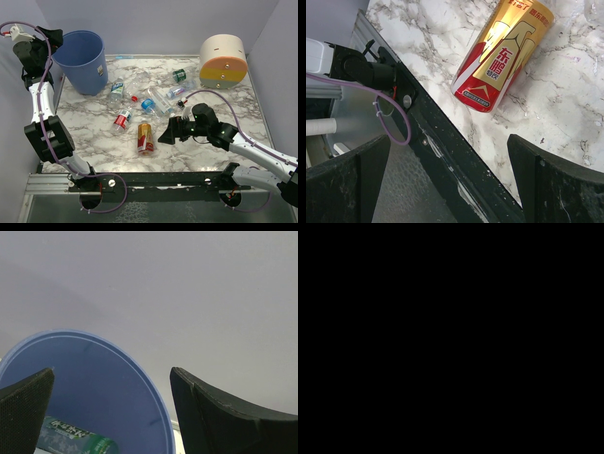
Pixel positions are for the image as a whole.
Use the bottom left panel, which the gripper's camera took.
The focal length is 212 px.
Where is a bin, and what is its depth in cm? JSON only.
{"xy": [122, 386], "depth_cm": 36.7}
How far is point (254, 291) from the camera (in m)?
0.41
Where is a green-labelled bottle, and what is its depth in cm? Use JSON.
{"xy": [77, 441], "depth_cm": 32.9}
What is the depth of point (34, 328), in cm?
46.3
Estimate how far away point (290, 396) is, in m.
0.69
